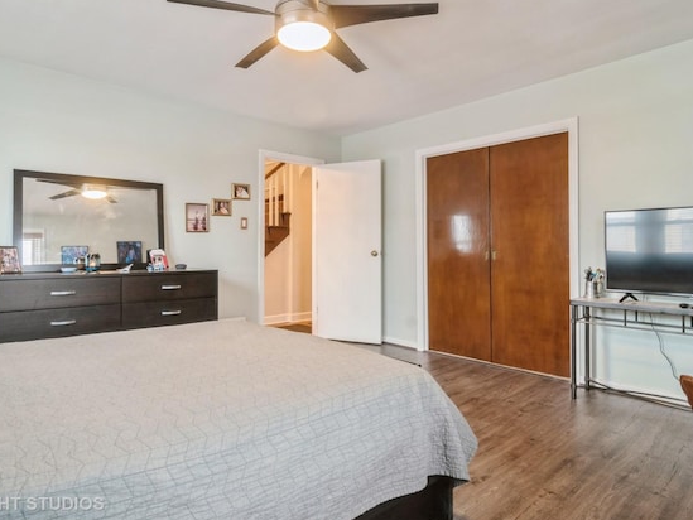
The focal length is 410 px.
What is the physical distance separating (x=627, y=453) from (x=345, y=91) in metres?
3.26

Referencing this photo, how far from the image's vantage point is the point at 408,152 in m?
4.62

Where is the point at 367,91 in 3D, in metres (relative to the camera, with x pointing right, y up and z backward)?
(0.18, 1.50, -3.69)

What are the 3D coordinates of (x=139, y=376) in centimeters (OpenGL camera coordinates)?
(-67, -38, -131)

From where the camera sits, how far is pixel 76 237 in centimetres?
321

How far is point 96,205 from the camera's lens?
10.9 feet

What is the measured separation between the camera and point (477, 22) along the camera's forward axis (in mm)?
2591

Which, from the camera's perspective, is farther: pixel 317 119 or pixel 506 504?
pixel 317 119

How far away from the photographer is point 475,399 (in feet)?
9.98

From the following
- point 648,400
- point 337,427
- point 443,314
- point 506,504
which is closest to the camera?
point 337,427

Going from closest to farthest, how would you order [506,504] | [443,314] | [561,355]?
[506,504]
[561,355]
[443,314]

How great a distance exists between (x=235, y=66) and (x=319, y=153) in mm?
2269

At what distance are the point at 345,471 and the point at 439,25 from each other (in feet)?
8.48

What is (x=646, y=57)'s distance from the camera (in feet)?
10.2

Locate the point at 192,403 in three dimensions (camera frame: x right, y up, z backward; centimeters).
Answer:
(-41, -38, -108)

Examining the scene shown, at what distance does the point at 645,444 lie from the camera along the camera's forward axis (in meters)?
2.34

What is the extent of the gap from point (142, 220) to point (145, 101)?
3.47 ft

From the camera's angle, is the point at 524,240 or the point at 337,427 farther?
the point at 524,240

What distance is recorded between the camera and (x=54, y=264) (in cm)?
309

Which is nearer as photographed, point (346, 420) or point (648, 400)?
point (346, 420)

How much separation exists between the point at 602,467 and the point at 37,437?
2370 mm

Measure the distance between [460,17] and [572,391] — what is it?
2.68 meters

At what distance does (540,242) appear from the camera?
3.68 m
